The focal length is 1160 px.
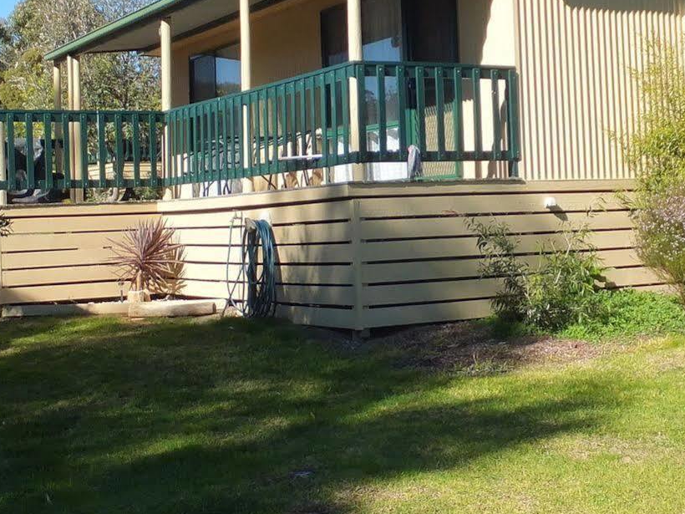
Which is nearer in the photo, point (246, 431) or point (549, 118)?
point (246, 431)

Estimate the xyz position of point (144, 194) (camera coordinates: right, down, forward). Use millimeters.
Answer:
(-2347, -767, 14171)

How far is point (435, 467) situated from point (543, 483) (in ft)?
2.12

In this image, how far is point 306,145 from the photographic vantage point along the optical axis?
1111 cm

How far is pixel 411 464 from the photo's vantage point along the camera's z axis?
5.90 m

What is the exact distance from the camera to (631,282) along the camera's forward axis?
10.6 metres

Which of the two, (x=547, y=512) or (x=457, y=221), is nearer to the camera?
(x=547, y=512)

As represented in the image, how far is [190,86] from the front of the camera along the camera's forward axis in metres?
18.2

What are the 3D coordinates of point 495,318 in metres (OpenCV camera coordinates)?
(1.30, 0.51, 9.76)

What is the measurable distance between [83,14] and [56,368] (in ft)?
63.6

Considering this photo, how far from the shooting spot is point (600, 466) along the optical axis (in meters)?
5.53

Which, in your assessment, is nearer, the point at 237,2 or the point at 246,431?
the point at 246,431

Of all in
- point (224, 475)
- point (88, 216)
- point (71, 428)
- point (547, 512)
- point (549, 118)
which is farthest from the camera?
point (88, 216)

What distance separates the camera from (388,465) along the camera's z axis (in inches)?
233

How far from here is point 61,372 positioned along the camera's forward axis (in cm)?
927

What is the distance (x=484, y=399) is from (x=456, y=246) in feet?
8.80

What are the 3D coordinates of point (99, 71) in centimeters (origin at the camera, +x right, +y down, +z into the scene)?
(-500, -387, 2440)

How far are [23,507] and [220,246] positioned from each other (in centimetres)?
661

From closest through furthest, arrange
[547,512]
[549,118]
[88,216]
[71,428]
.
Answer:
[547,512], [71,428], [549,118], [88,216]

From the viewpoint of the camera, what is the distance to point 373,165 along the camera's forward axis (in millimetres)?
10204

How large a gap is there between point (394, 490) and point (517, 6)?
623 centimetres

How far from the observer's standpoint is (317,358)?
8927mm

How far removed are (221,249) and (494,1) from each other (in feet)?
12.6
